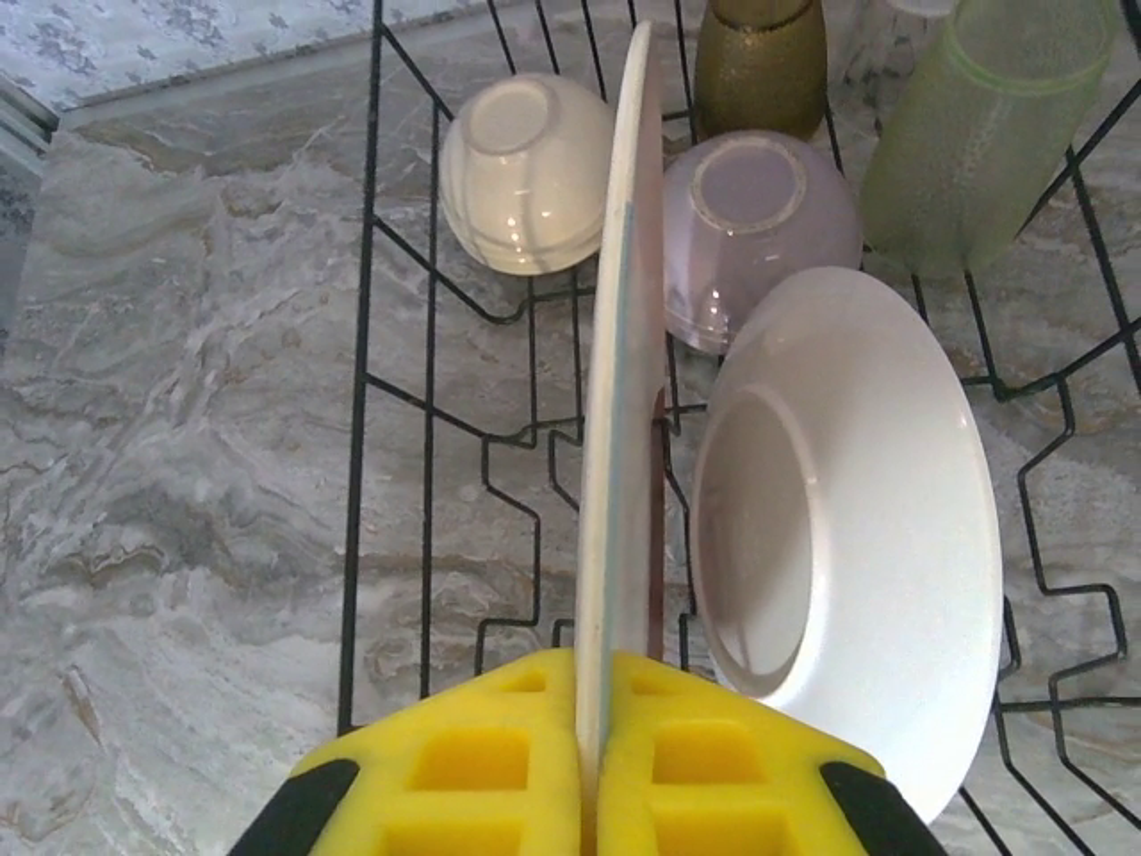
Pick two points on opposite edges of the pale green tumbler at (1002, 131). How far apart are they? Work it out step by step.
Physical size ≈ 7.1 cm
Edges: (910, 81), (1059, 163)
Size in pixels = sqrt((1059 - 910)^2 + (163 - 81)^2) = 170 px
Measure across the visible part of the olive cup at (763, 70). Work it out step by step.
Physical size ≈ 6.5 cm
Edges: (696, 70), (826, 70)
Size in pixels = 826 - 696 = 130 px
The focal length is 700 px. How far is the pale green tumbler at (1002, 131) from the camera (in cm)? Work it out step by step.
Depth = focal length * physical size / size in pixels = 700 * 7.1 / 170 = 29.2 cm
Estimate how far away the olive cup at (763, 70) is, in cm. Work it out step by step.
Depth = focal length * physical size / size in pixels = 700 * 6.5 / 130 = 35.0 cm
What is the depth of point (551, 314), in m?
0.419
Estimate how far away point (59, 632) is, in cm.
42.5
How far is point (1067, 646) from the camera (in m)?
0.313
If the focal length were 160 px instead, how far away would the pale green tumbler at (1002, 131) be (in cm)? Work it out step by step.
Depth = focal length * physical size / size in pixels = 160 * 7.1 / 170 = 6.7 cm
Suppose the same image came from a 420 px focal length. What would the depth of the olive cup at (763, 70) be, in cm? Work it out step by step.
Depth = focal length * physical size / size in pixels = 420 * 6.5 / 130 = 21.0 cm
